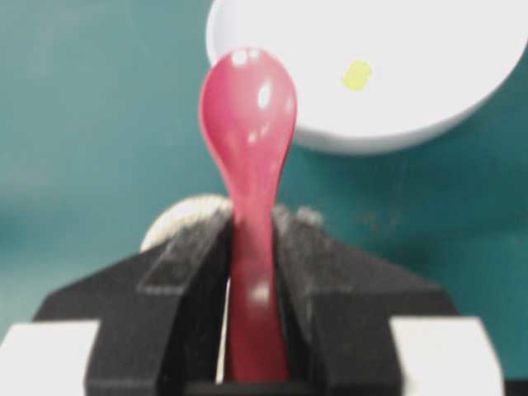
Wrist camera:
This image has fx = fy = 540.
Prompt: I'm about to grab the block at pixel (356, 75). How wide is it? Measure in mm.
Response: 14

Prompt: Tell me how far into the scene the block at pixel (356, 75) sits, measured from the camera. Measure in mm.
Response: 304

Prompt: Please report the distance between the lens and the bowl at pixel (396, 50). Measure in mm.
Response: 318

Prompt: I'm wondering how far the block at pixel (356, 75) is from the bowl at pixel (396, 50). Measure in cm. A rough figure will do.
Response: 4

